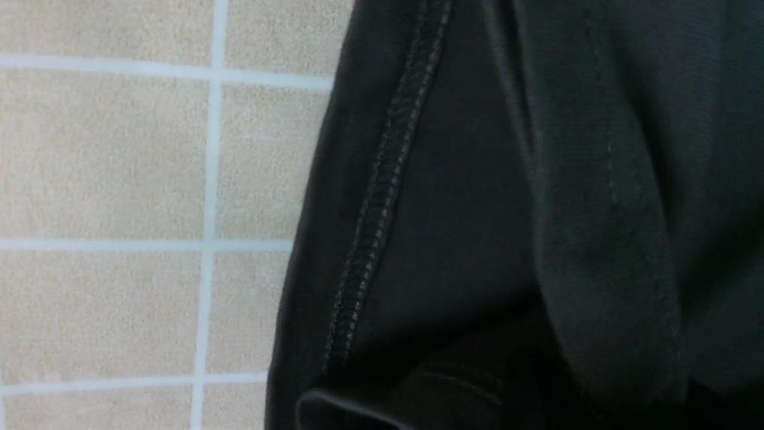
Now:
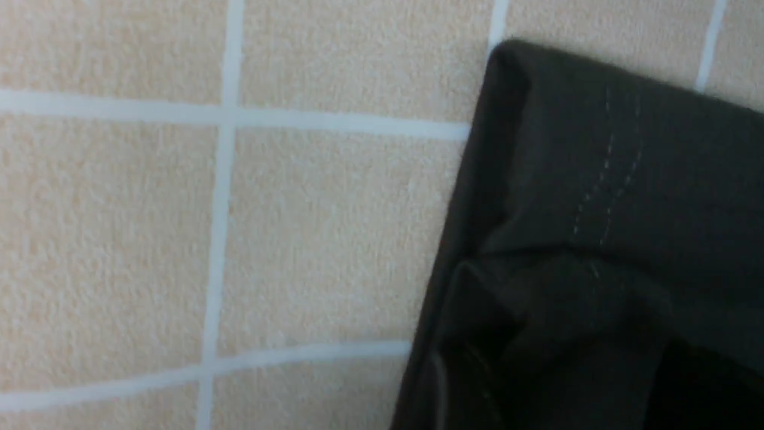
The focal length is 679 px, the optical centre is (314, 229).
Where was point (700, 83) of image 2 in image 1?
hidden
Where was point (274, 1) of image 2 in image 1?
[12, 171]
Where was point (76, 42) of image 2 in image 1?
out of view
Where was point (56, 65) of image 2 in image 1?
out of view
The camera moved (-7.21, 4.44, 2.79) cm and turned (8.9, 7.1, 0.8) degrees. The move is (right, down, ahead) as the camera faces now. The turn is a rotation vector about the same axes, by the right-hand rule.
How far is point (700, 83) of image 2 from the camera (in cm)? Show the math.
In image 1: hidden, so can't triangulate
Estimated depth ≈ 13.4 cm
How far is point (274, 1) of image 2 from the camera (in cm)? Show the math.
In image 1: (12, 171)
Lens distortion: small
With the camera's turn undone = (12, 171) rotated by (-8.9, -7.1, -0.8) degrees = (-95, 282)
Parallax in x = -95 − 274 = -369 px
Pixels from centre = -95 − 314 = -409 px
Depth = (focal length × move right − pixels from centre × move ahead) / parallax = (679 × (-7.21) − (-409) × 2.79) / (-369) = (-4895.59 − (-1141.11)) / (-369) = -3754.48 / (-369) = 10.2 cm
